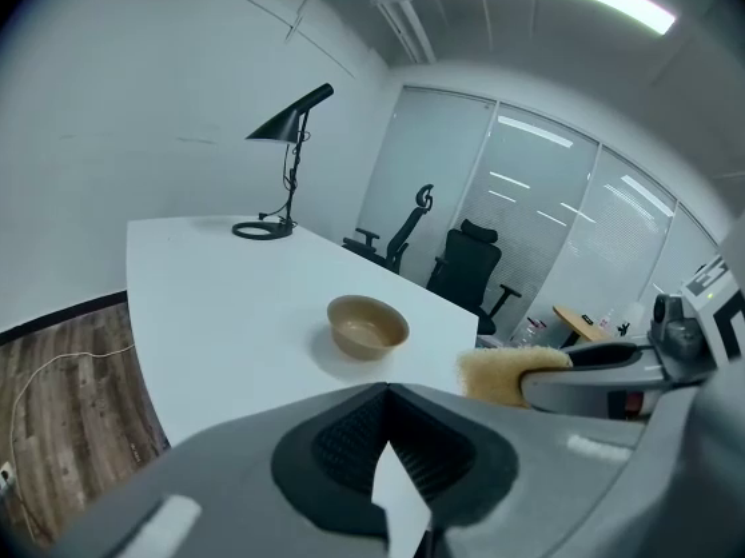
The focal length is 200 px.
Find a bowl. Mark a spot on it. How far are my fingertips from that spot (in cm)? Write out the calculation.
Where the fingertips would meet: pixel (397, 376), depth ≈ 11.0 cm
Bowl: pixel (369, 326), depth ≈ 30.3 cm
Ahead = object depth - fingertip depth = 30.3 - 11.0 = 19.3 cm
Right of the fingertips ≈ -2.9 cm
Down from the fingertips ≈ 1.1 cm
Distance = √(ahead² + right² + down²) = √(19.3² + (-2.9)² + 1.1²) = 19.5 cm
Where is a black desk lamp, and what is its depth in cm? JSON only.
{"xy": [283, 123], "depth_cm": 43.9}
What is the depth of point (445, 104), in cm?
167.3
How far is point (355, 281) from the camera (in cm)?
47.8
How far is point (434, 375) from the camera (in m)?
0.273
